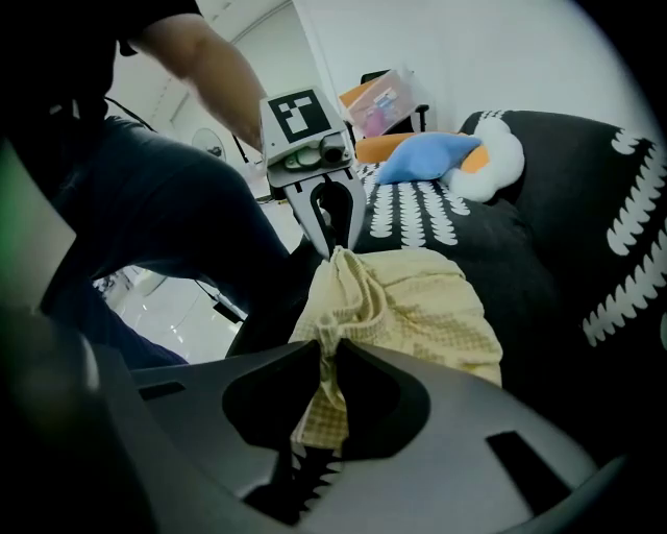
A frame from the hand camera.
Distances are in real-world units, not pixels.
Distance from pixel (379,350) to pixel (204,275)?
approx. 33.2 cm

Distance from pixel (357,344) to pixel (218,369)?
approx. 7.8 cm

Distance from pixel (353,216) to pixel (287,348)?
approx. 15.9 cm

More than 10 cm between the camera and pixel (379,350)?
no

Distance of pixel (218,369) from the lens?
approx. 4.9 cm

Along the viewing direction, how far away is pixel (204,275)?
approx. 26.0 cm

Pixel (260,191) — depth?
approx. 199.8 cm

